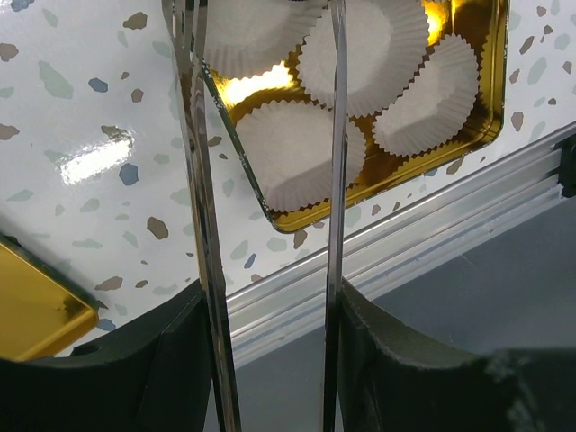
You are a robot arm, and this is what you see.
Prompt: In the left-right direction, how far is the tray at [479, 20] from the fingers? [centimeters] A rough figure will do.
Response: 12cm right

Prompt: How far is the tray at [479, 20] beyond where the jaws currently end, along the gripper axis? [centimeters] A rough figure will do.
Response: 15cm

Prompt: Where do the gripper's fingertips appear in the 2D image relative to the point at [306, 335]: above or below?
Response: above

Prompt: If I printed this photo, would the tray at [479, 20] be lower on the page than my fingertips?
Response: no

